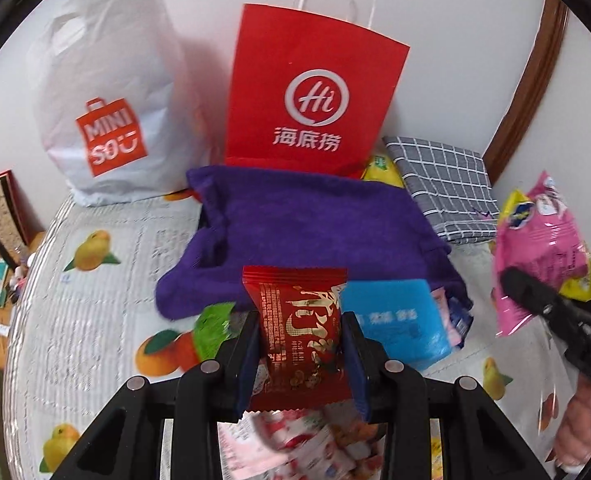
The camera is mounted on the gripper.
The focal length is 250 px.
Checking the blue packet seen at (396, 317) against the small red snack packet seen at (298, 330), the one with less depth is the small red snack packet.
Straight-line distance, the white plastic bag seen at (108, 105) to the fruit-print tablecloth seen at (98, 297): 217 mm.
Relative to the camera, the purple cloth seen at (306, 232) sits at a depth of 335 mm.
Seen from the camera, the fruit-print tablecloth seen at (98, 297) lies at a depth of 208 mm.
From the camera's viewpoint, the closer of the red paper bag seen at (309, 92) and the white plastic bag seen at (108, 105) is the white plastic bag.
